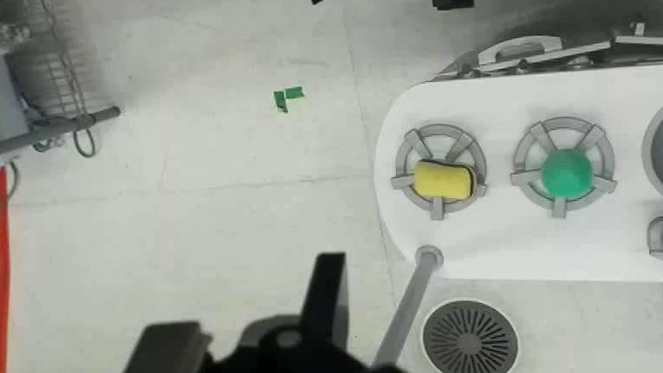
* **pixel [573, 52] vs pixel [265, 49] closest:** pixel [573, 52]
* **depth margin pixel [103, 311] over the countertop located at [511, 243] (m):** 1.00
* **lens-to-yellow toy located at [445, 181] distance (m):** 0.85
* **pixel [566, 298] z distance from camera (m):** 1.38
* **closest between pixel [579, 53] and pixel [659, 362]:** pixel [579, 53]
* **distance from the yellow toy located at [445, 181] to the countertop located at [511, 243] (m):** 0.16
